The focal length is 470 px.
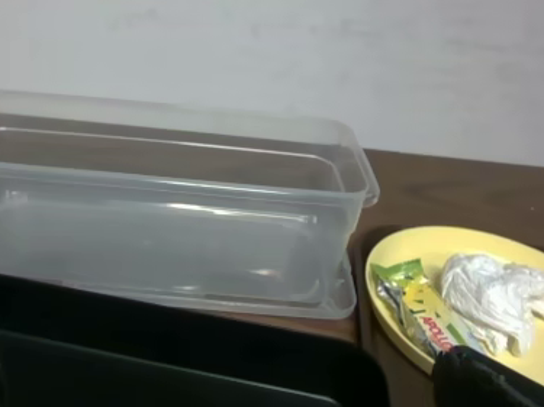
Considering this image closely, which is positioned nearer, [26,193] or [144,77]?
[26,193]

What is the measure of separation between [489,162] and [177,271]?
472 mm

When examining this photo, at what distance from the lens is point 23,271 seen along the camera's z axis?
0.331 m

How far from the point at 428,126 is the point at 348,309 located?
0.351m

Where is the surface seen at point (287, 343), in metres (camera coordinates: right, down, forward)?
(0.009, 0.083, 0.278)

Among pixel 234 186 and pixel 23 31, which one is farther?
pixel 23 31

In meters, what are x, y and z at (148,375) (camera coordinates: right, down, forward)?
(-0.076, 0.106, 0.282)

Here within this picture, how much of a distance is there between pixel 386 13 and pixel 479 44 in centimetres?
11.4

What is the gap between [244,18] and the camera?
551mm

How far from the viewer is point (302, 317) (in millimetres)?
345

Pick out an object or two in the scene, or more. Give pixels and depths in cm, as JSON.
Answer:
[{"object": "black tray", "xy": [170, 388], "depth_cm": 27.6}]

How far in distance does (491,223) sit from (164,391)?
378 mm

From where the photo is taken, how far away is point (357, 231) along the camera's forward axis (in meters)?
0.459

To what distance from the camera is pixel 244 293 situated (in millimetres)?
348

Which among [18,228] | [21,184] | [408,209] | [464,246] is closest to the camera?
[21,184]

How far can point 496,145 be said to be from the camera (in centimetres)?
63.8

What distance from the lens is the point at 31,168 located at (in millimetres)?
276

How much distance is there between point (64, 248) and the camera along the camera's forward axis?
0.318 meters
